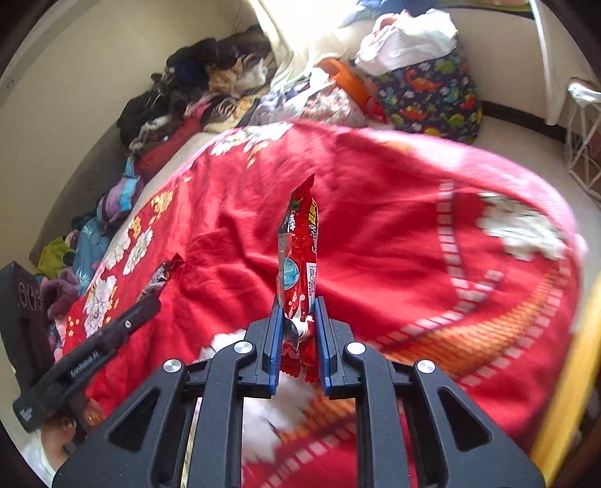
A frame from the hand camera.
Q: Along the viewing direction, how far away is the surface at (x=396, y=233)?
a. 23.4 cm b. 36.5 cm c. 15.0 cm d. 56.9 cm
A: c.
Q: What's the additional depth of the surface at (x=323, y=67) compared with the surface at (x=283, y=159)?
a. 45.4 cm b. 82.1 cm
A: b.
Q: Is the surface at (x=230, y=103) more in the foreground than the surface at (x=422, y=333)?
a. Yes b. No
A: b.
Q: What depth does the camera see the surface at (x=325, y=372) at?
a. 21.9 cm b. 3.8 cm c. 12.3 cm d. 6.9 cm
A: d.
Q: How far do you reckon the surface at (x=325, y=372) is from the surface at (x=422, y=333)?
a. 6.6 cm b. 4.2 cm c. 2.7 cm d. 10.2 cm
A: a.
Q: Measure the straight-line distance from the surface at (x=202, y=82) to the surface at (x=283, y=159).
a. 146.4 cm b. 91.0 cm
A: a.
